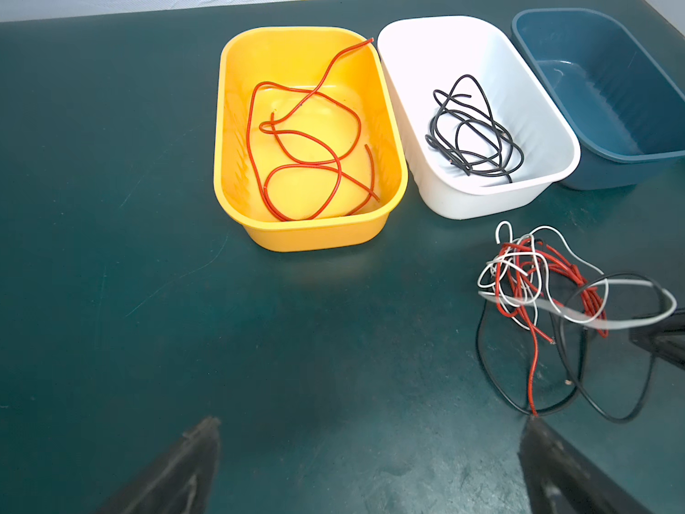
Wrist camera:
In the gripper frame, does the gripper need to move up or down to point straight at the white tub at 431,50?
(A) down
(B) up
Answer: B
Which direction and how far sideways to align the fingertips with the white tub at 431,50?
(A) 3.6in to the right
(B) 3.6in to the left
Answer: A
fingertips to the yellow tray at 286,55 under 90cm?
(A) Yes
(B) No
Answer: A
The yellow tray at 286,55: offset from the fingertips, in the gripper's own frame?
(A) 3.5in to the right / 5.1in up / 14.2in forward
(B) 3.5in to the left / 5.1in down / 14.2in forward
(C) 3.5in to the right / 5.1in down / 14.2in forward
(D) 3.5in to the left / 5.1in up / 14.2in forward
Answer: D
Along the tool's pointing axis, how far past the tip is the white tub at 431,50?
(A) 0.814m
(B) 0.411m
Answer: B
